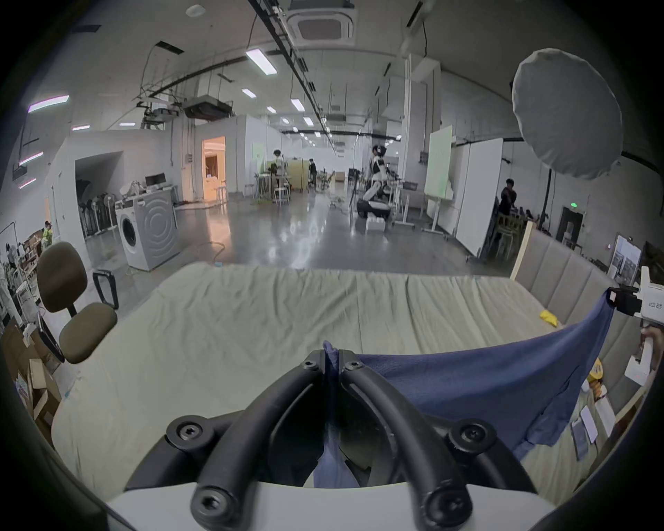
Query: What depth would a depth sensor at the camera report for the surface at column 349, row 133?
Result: I'd say 578.9 cm.
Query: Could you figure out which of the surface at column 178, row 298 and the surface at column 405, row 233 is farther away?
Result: the surface at column 405, row 233
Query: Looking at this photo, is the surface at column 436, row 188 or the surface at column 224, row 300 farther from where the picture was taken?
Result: The surface at column 436, row 188 is more distant.
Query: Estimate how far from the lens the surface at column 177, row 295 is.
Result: 65.1 cm.
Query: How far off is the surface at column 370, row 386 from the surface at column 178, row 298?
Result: 85.9 cm or so.
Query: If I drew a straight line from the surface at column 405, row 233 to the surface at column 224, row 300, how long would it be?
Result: It's about 325.0 cm.
